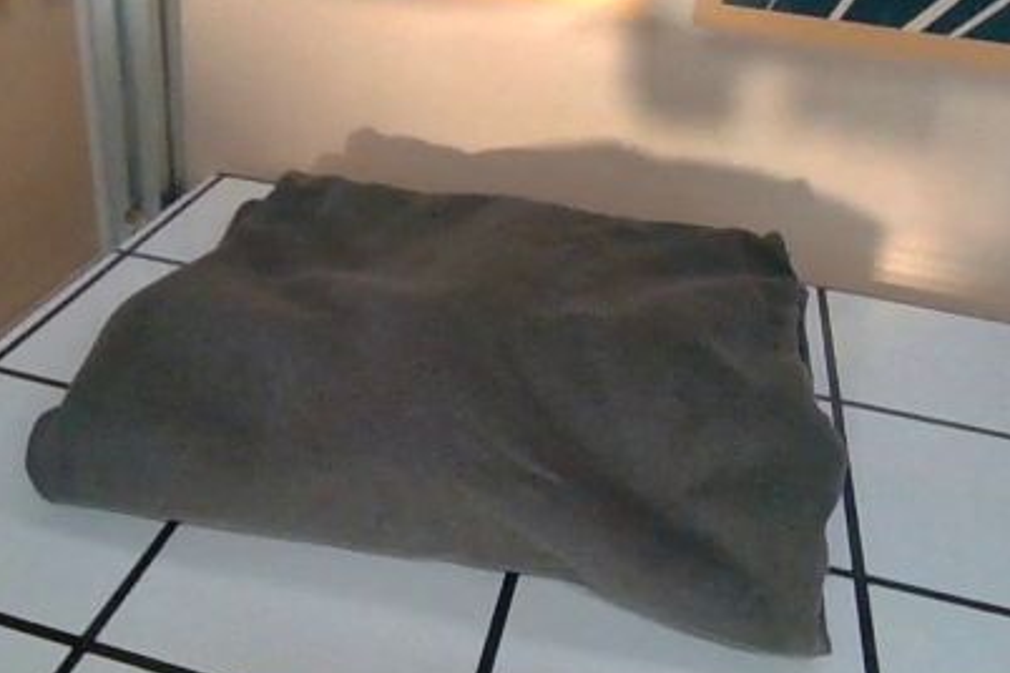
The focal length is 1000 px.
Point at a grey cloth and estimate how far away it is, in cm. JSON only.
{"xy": [498, 382], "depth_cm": 28.0}
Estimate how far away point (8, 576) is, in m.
0.271
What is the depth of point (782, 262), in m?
0.373
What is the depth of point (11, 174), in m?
0.432
